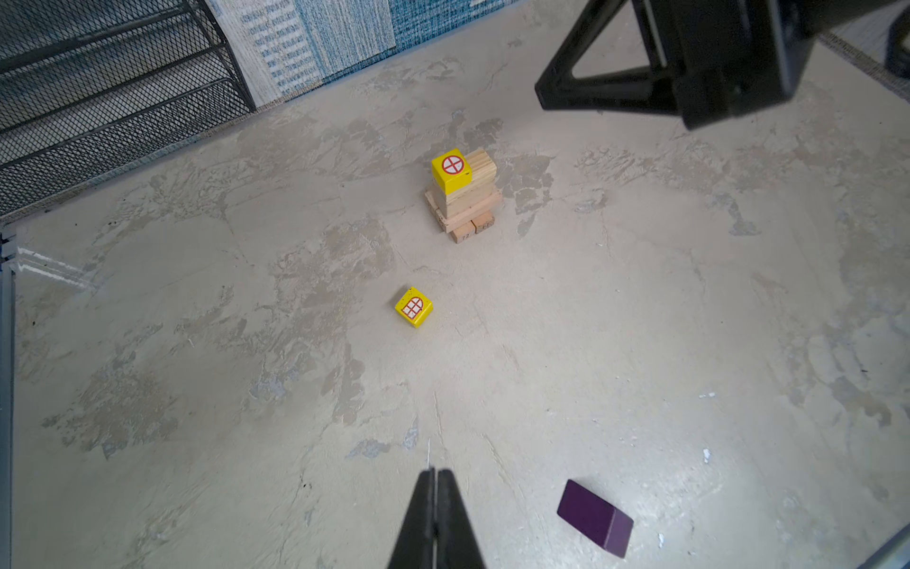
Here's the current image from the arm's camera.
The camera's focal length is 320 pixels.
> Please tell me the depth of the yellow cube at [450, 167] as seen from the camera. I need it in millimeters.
300mm
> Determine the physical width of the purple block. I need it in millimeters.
30mm
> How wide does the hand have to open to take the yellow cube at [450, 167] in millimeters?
33mm
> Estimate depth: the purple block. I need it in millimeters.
262mm
